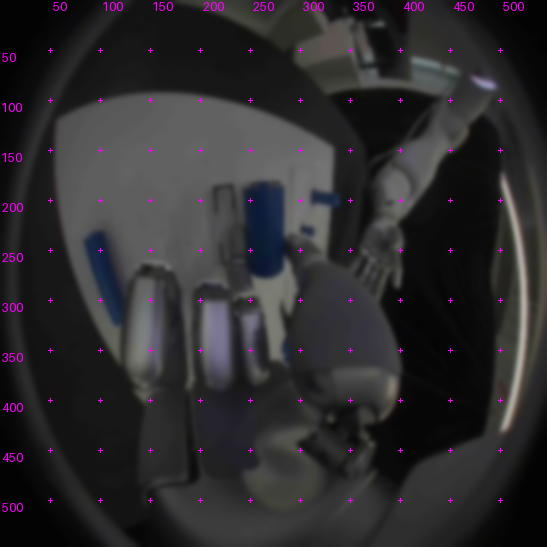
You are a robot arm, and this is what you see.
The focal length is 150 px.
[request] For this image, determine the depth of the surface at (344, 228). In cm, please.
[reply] About 41.6 centimetres.
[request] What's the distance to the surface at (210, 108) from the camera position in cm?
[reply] 10.0 centimetres or so.
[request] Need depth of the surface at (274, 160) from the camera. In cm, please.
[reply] Roughly 16.7 centimetres.
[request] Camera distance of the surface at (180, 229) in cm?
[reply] I'd estimate 11.3 centimetres.
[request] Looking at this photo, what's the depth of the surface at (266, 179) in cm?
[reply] Somewhere near 16.5 centimetres.
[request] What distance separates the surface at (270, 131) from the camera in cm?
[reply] Depth: 15.2 centimetres.
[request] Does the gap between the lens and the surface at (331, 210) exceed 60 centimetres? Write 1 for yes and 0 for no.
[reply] 0
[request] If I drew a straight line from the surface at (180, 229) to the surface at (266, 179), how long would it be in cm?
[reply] About 10.5 centimetres apart.
